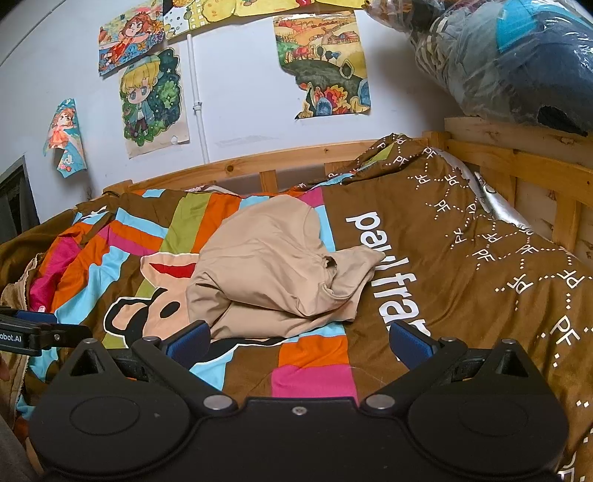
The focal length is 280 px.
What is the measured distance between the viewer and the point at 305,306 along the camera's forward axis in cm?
36.6

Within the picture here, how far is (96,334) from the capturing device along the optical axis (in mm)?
390

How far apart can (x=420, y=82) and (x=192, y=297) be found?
89.1cm

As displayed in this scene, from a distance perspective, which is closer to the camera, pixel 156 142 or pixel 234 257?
pixel 234 257

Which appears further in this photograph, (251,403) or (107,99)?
(107,99)

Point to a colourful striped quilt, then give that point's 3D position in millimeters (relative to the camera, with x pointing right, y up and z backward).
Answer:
[463,296], at (222, -56, -334)

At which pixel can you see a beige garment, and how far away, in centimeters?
(274, 267), 40.1 centimeters

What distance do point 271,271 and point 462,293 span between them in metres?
0.27

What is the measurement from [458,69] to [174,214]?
30.58 inches

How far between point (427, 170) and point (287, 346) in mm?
503

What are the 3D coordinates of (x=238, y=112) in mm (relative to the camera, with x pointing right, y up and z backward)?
(-200, 458, -790)

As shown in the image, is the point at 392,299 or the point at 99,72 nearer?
the point at 392,299

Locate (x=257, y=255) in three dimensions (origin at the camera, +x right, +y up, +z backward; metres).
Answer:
(-0.066, 0.001, -0.414)

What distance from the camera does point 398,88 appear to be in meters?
0.73

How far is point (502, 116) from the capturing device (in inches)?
15.72

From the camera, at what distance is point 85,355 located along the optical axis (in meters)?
0.07

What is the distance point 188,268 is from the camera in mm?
584

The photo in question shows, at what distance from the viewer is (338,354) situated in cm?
32.6

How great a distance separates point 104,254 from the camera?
0.53 metres
